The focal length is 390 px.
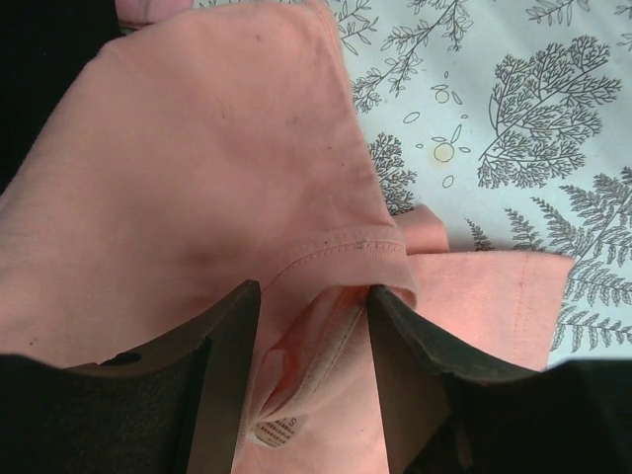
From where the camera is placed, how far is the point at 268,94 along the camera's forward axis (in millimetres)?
160

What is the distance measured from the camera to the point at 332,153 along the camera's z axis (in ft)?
0.52

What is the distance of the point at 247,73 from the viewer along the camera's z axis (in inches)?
6.24

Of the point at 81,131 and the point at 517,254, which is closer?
the point at 81,131

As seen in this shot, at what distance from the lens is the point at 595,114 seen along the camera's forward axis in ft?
0.55

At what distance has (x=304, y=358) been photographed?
0.455 feet

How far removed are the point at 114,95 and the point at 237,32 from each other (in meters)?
0.06

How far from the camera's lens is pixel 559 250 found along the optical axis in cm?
17.9

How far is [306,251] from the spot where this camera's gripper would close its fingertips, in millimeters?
16

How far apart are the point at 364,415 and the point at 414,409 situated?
9.3 cm

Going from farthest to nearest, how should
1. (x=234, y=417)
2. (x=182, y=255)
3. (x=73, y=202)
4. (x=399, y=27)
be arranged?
(x=399, y=27), (x=182, y=255), (x=73, y=202), (x=234, y=417)

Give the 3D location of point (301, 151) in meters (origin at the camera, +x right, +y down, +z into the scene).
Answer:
(-0.007, -0.038, 0.160)

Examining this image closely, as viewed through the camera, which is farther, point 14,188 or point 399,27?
point 399,27

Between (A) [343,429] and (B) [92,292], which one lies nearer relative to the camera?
(B) [92,292]

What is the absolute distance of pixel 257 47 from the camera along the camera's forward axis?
0.515ft

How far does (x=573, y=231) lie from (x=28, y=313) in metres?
0.22

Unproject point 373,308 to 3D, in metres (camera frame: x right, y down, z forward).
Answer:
(0.019, 0.023, 0.133)

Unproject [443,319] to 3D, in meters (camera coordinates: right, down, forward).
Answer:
(0.051, 0.031, 0.157)

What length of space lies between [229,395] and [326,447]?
0.273ft

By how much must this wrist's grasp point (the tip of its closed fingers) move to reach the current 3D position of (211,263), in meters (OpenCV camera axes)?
(-0.040, -0.010, 0.010)

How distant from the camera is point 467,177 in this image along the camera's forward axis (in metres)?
0.18

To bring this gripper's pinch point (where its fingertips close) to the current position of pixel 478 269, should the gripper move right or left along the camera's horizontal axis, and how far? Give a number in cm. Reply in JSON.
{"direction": "right", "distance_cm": 7.0}

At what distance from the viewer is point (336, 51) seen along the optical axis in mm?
160

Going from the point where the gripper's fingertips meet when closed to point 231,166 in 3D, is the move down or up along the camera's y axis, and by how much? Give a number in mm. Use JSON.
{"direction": "up", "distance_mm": 51}

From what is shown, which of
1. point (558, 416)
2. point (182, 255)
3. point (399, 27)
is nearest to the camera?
point (558, 416)

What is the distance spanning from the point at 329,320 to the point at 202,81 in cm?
10.8

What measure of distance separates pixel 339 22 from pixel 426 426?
178mm
